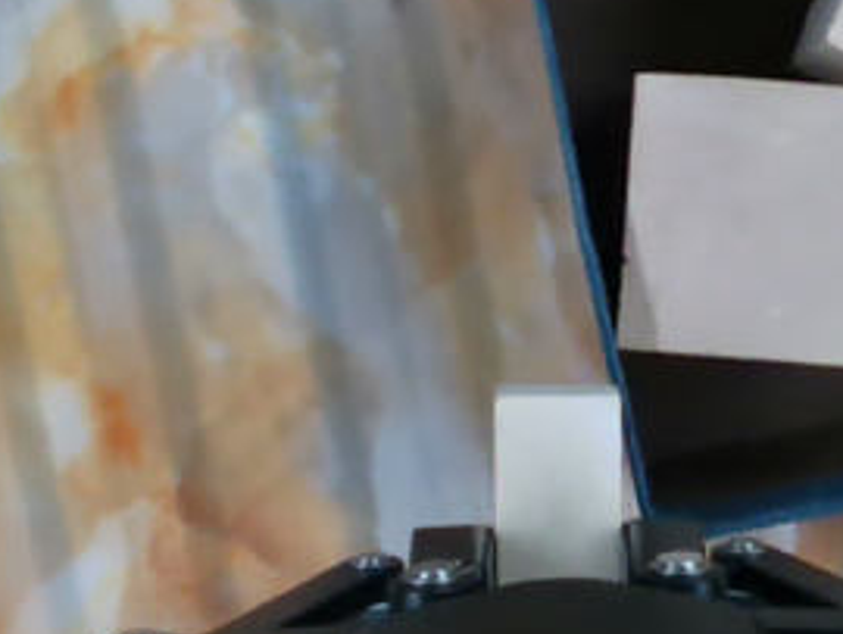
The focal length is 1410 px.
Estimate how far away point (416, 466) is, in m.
0.37
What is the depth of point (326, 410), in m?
0.37
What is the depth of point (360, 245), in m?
0.36
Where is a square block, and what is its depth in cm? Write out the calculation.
Pixel: (766, 160)
Edges: (751, 357), (774, 83)
Apparent span = √((774 - 751)² + (357 - 83)²) = 275 px
Physical span ≈ 5.8 cm
Depth = focal length · physical span / apparent span = 1410 · 5.8 / 275 = 29.7 cm
